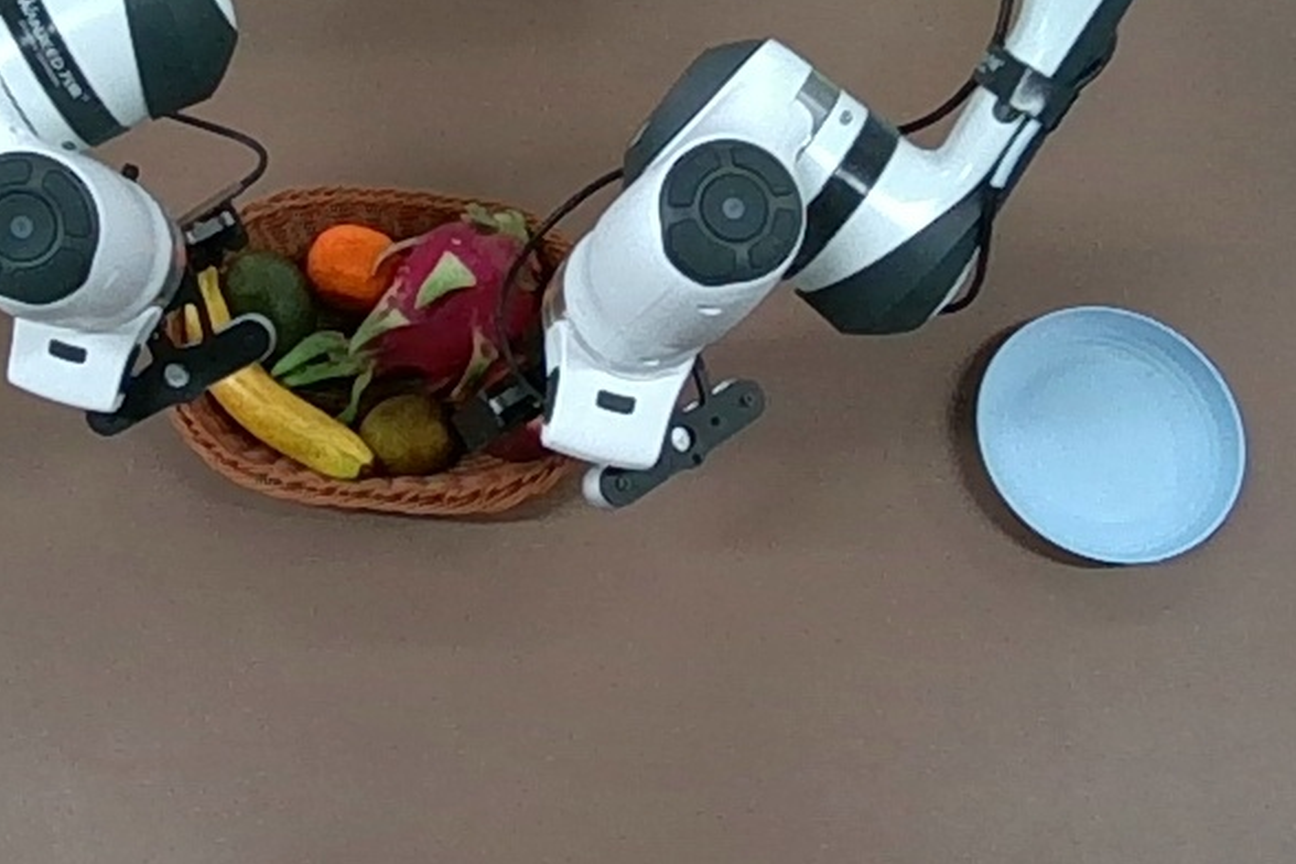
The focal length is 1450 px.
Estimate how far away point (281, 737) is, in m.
1.039
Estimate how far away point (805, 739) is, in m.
1.030
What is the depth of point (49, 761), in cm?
103.5
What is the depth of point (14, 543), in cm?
109.1
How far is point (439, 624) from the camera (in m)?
1.065
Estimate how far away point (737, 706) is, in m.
1.039
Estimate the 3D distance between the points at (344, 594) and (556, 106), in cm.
43.8
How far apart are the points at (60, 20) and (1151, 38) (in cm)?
94.5
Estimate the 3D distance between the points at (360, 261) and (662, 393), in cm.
34.9
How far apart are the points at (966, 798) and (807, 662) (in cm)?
13.9
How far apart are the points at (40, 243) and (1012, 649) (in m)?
0.753
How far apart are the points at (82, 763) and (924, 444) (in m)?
0.664
